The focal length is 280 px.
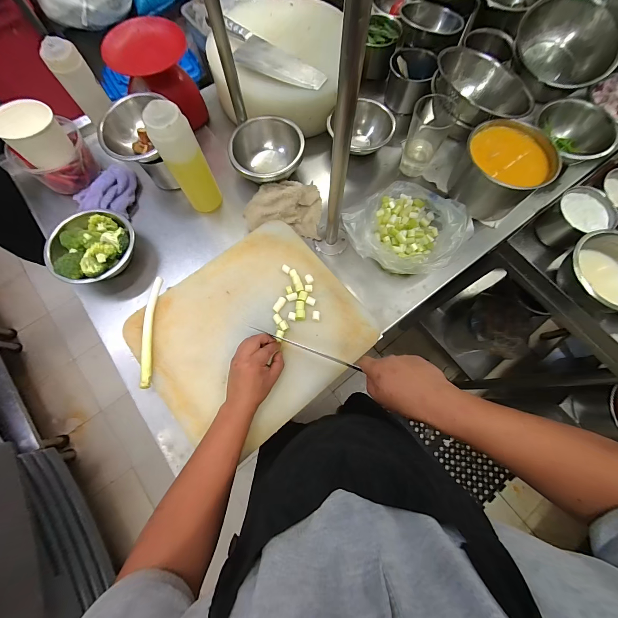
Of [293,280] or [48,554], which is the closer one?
[293,280]

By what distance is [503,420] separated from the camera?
315 millimetres

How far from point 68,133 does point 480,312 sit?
123.6 cm

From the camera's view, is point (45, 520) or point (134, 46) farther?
point (45, 520)

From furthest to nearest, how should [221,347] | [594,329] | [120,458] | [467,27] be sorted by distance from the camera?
[120,458] > [467,27] > [594,329] > [221,347]

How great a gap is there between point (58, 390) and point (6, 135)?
1226mm

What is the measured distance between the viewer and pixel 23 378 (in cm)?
134.8

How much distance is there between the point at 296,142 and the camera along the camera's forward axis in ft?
2.058

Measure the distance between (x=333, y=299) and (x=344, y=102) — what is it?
31.5 cm

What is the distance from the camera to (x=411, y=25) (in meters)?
0.660

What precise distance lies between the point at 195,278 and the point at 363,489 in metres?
0.469

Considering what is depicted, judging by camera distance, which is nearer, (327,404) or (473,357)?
(473,357)

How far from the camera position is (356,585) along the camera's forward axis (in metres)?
0.204

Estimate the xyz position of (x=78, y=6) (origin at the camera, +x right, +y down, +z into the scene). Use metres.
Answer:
(-0.925, -1.214, 1.133)

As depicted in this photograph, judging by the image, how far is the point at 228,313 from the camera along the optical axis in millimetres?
553

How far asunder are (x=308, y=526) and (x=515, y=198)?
0.686m

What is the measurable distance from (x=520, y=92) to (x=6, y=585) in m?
1.718

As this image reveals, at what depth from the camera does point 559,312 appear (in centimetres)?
62.8

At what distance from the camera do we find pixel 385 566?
0.211 metres

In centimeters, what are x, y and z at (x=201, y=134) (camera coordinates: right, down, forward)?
(-26.9, -43.5, 70.6)

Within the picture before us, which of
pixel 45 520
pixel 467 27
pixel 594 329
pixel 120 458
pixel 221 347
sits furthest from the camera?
pixel 120 458

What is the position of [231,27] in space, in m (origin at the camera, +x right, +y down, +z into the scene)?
(-0.177, -0.646, 0.648)

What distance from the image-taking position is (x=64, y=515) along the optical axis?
915 millimetres
